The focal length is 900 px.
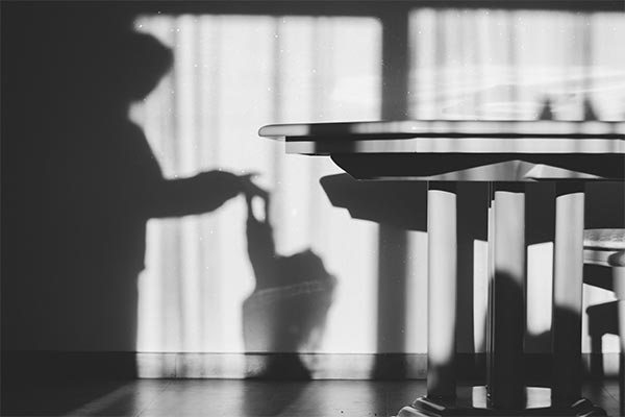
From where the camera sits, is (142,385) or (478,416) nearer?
(478,416)

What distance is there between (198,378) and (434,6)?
153cm

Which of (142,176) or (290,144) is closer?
(290,144)

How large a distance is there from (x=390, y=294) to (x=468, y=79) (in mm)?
791

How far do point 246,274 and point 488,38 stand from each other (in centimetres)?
117

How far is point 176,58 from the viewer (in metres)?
3.14

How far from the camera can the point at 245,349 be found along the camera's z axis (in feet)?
10.3

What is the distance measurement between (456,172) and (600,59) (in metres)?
1.25

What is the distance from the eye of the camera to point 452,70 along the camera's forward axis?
3.12 m

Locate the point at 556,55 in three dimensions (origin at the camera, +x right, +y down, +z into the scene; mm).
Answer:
(846, -528, 3117)

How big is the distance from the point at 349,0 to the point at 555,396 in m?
1.53

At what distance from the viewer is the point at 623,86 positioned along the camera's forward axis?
10.2 ft

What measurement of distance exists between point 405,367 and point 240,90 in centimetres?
112

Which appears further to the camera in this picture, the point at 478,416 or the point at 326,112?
the point at 326,112

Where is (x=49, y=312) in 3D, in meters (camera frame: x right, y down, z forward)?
(-0.93, 0.37, 3.17)

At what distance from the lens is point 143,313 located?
3.15 metres

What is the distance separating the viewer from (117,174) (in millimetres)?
3148

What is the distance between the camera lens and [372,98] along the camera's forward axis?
3125 mm

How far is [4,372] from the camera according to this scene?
10.4 ft

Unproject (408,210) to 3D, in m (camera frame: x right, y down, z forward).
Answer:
(0.34, 0.01, 3.13)

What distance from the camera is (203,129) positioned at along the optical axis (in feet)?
10.3
